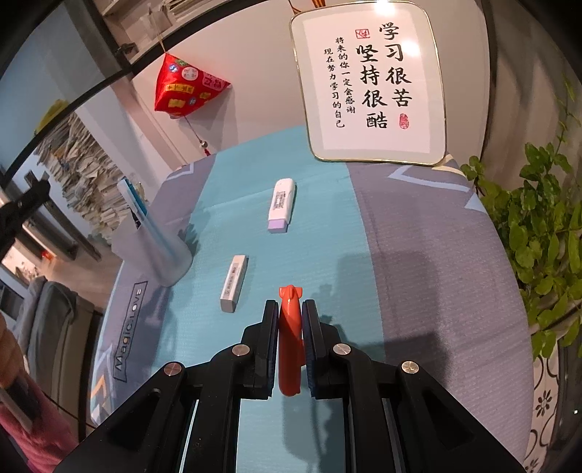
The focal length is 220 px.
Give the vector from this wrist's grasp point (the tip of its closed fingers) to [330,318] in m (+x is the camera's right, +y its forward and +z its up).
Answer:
(0.035, 0.057, -0.024)

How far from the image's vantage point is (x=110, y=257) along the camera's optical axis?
146.4 cm

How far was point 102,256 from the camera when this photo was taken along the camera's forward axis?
5.050 ft

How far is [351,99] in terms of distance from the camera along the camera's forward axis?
0.238m

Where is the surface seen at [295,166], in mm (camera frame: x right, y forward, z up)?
(10, 324, 125)

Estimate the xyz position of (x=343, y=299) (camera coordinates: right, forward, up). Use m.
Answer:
(0.049, 0.192, -0.046)

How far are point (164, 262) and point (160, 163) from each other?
0.579 meters

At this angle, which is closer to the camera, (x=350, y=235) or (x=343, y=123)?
(x=350, y=235)

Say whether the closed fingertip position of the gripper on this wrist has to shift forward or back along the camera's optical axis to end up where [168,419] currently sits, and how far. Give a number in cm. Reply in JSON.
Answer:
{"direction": "back", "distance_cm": 8.5}

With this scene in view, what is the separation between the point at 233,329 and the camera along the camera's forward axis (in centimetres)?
21.0

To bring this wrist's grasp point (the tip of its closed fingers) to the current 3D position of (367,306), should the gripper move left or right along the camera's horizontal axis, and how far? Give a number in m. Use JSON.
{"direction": "right", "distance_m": 0.067}

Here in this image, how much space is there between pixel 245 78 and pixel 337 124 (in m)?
0.394

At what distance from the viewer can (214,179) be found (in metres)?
0.387

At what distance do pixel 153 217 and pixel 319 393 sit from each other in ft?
0.822

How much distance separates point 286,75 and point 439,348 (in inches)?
24.86

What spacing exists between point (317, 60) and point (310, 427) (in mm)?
404

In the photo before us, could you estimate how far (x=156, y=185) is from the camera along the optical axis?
72.9 cm

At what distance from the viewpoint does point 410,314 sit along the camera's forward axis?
16.3 centimetres

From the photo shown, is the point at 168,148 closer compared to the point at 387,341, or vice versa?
the point at 387,341

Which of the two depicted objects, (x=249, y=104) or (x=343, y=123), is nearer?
(x=343, y=123)

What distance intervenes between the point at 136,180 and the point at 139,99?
330mm

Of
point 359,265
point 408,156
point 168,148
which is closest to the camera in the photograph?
point 359,265

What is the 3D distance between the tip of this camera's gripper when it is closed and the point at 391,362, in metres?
0.097

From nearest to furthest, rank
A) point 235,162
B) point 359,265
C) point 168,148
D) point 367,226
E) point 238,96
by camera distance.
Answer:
point 359,265 → point 367,226 → point 235,162 → point 238,96 → point 168,148

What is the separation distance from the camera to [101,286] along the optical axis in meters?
1.299

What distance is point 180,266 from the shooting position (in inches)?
10.54

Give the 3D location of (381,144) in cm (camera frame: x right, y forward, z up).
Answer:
(12.1, 25.5, 13.7)
